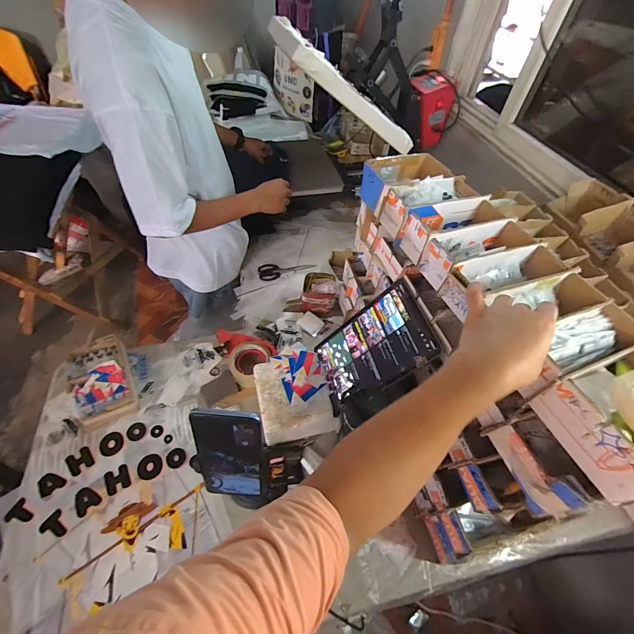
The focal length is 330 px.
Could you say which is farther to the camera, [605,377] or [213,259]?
[213,259]

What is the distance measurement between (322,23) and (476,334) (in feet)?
6.012

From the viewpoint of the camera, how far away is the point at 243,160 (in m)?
1.153

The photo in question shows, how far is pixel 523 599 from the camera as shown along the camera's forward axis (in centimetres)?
114.4

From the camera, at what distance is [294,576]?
0.797 feet

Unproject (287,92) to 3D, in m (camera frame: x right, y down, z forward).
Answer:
(-0.164, -1.249, 1.819)

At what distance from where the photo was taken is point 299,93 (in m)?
1.709

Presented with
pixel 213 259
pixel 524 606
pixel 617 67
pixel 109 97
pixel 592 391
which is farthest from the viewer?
pixel 617 67

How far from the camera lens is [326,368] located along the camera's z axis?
680 mm

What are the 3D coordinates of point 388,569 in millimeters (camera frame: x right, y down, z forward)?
(125, 443, 573)

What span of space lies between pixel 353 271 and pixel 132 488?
26.41 inches

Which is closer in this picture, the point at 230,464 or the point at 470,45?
the point at 230,464

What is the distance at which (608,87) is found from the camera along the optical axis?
1.392 m

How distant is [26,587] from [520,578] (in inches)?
57.56

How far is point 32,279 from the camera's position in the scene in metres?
1.503

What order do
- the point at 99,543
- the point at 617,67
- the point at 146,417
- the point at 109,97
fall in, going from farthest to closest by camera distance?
1. the point at 617,67
2. the point at 146,417
3. the point at 99,543
4. the point at 109,97

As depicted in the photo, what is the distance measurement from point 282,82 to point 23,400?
2063 millimetres

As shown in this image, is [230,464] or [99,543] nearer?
[230,464]

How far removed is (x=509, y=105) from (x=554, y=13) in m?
0.212

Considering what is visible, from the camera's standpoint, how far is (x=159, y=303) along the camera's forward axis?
6.485 ft

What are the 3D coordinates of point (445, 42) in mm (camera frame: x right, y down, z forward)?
(466, -998, 1187)

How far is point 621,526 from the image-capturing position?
2.061ft

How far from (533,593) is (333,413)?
1.171 meters
